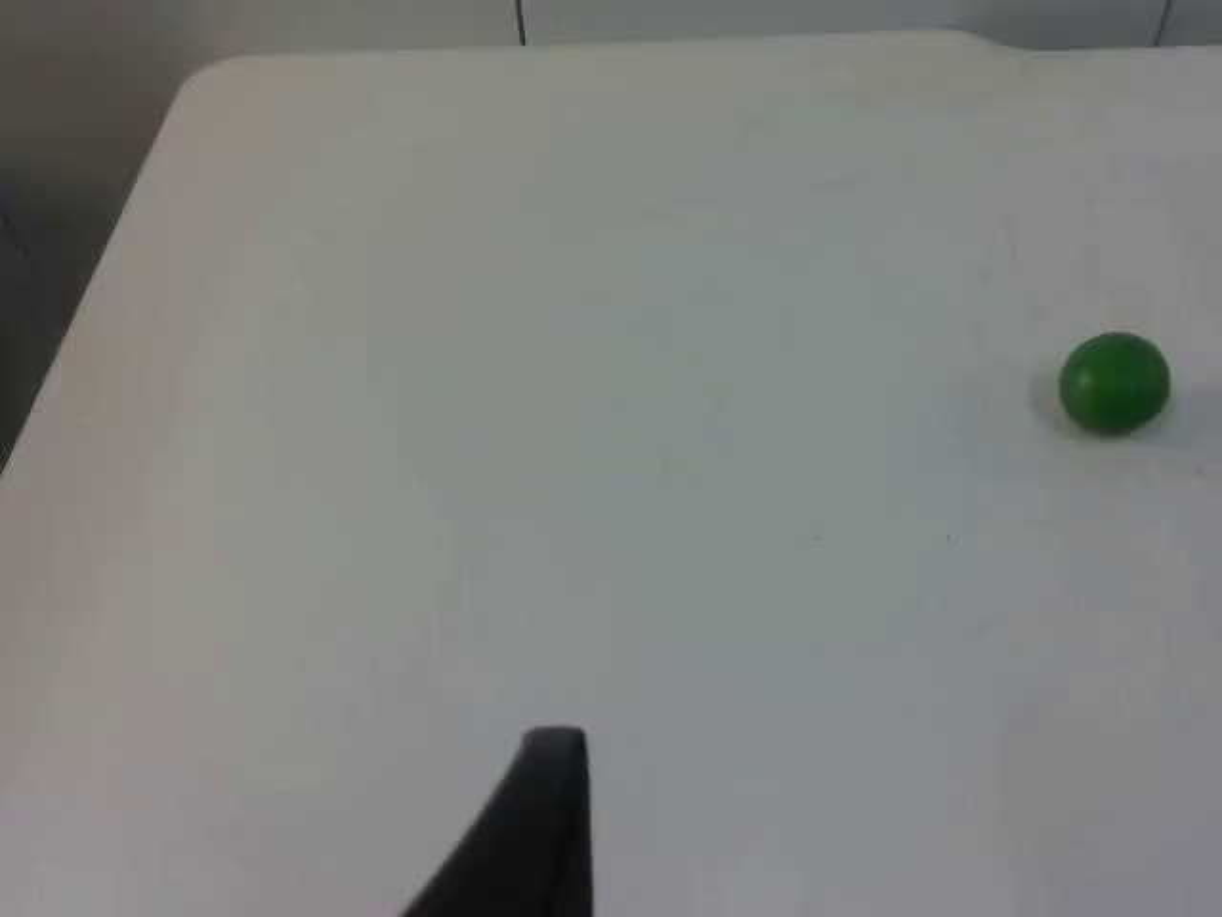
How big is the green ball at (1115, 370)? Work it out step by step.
True size ≈ 4.4 cm
Endpoints: (1115, 333), (1115, 434)
Apparent size = 434 - 333 = 101 px
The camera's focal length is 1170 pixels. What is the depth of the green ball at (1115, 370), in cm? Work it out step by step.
Depth = focal length × true size / apparent size = 1170 × 4.4 / 101 = 51.0 cm
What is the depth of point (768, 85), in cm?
73.5
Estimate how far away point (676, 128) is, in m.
0.709
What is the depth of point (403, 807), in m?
0.426
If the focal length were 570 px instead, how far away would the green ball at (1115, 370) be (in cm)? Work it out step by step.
Depth = focal length × true size / apparent size = 570 × 4.4 / 101 = 24.8 cm
